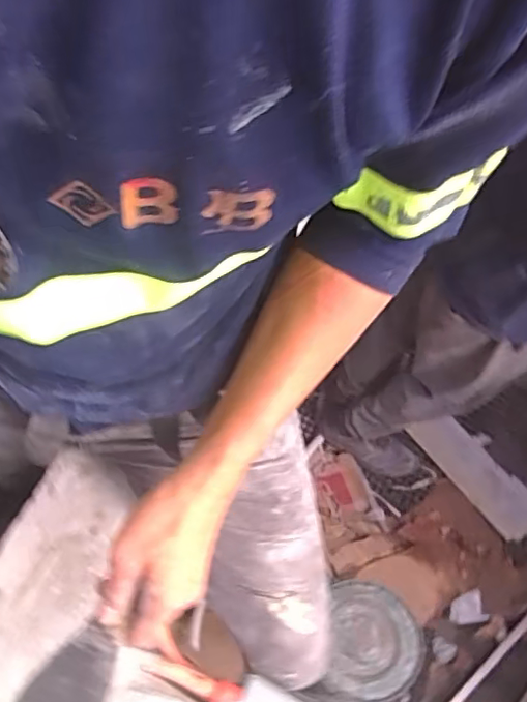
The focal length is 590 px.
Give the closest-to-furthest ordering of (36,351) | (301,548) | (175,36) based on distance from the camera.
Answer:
(175,36), (36,351), (301,548)

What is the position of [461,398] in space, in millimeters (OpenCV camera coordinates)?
(468, 125, 1516)

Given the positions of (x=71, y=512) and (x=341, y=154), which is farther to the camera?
(x=71, y=512)

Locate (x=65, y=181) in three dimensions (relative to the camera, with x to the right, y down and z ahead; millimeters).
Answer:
(-80, -67, 236)

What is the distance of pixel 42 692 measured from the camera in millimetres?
402

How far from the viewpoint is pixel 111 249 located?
0.28m

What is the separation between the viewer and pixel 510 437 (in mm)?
1946

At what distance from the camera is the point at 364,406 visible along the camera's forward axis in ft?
5.58

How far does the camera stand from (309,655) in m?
0.60

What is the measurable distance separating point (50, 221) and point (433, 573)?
1718 mm

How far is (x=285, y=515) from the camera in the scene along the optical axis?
548 millimetres

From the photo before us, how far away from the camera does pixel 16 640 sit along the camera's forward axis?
51.8 centimetres

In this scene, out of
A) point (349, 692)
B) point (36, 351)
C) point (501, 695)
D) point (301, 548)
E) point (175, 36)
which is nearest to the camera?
point (175, 36)

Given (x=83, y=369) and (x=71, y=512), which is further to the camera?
(x=71, y=512)

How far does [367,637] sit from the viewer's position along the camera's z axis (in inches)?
50.73

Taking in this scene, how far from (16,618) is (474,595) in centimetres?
157.3

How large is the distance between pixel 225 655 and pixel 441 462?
87.6 cm

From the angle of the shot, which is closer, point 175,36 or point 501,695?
point 175,36

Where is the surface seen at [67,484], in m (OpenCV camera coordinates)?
(-0.212, 0.144, 0.598)

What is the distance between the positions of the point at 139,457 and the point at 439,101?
1.372 ft

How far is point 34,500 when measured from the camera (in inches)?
23.00

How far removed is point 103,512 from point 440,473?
4.734ft

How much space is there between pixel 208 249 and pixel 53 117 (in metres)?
0.10
